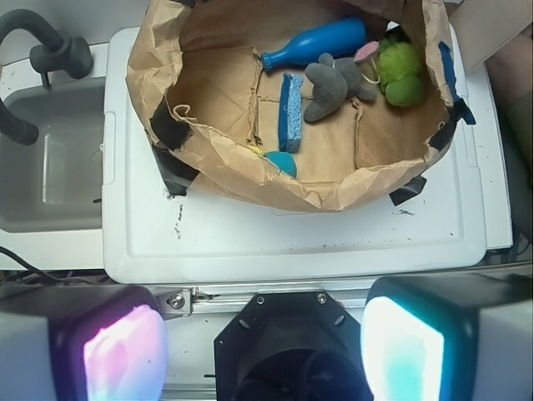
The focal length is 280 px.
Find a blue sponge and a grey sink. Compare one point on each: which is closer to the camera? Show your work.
Blue sponge: at (290, 112), depth ≈ 26.4 cm
Grey sink: at (50, 159), depth ≈ 38.9 cm
Compare the depths: 26.4 < 38.9
Closer to the camera: blue sponge
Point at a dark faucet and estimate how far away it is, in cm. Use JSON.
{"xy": [50, 49], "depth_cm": 28.3}
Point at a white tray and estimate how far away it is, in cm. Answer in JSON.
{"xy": [276, 243], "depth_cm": 28.0}
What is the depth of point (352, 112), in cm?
28.9
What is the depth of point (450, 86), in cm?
18.0
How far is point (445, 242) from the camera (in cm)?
27.3
